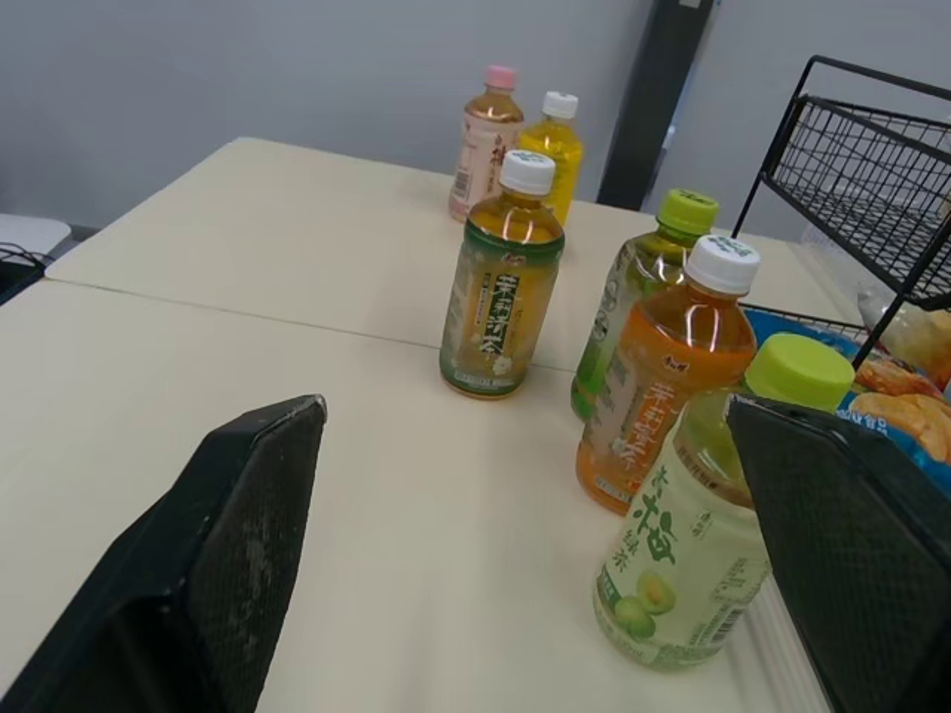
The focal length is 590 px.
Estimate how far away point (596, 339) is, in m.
0.37
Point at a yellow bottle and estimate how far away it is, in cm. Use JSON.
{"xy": [553, 137], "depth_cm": 49.2}
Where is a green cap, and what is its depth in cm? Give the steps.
Position in the image: (688, 211)
Opposite edges: (663, 203), (713, 220)
Apparent size = √((713 − 663)² + (220 − 203)²) = 53 px
Real size ≈ 2.8 cm
Depth = focal length × real size ÷ apparent size = 590 × 2.8 ÷ 53 = 31.2 cm
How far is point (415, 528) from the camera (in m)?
0.29
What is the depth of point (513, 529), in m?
0.30
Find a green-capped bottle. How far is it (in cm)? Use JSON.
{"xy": [648, 263], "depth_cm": 33.0}
